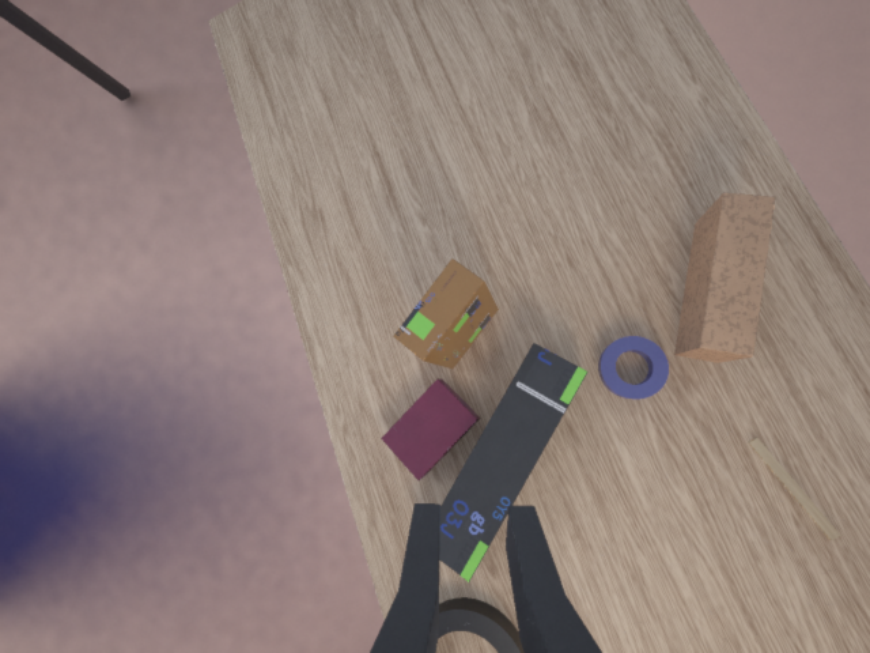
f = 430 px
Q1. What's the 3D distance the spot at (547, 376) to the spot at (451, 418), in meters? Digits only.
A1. 0.102

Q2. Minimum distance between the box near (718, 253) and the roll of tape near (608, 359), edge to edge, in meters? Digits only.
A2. 0.012

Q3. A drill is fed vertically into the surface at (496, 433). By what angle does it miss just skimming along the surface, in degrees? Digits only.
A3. 90

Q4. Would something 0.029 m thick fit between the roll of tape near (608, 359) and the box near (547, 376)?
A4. no

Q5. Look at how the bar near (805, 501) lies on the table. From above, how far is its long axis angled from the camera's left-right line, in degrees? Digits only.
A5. 56

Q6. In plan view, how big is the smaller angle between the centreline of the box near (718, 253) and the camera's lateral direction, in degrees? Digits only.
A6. 77

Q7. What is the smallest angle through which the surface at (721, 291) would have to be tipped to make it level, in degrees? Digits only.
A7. 0

